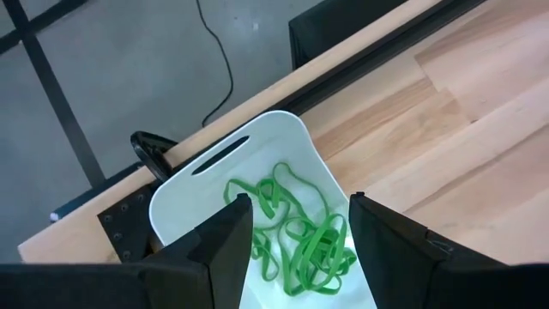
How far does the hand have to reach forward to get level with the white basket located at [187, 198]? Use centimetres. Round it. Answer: 14 cm ahead.
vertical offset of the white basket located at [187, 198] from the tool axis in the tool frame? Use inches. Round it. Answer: The gripper should go 3 in down.
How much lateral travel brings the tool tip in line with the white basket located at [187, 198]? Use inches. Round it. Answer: About 4 in to the left, I think.
